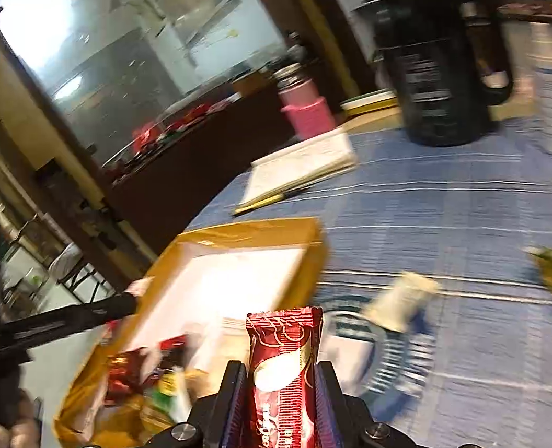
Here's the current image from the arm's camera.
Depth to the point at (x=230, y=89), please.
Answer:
It's about 152.9 centimeters away.
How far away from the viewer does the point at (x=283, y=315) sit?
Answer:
About 13.4 centimeters.
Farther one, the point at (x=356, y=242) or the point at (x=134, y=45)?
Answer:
The point at (x=134, y=45) is further away.
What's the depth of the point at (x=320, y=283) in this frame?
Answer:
30.8 centimeters.
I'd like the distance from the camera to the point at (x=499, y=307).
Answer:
Maybe 19.8 centimeters.
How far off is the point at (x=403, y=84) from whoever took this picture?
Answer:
It's about 40.2 centimeters away.
